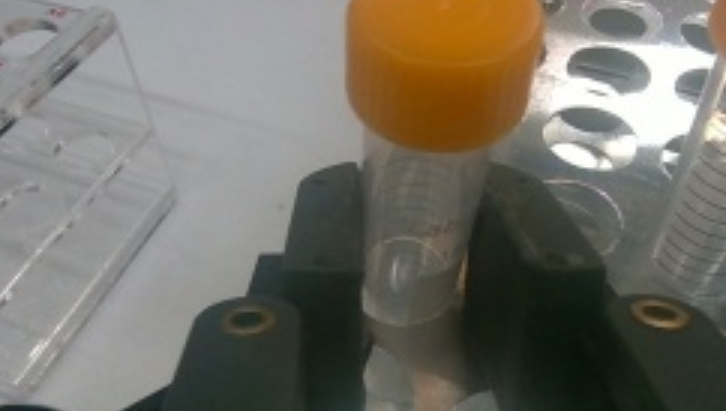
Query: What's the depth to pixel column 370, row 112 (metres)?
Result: approx. 0.065 m
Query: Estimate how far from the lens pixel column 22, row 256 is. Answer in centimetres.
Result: approx. 16.8 cm
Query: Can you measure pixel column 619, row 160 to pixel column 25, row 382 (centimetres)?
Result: approx. 16.2 cm
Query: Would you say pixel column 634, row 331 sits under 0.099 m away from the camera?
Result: yes
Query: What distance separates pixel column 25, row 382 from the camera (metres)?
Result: approx. 0.177 m
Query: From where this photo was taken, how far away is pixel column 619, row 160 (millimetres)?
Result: approx. 130 mm
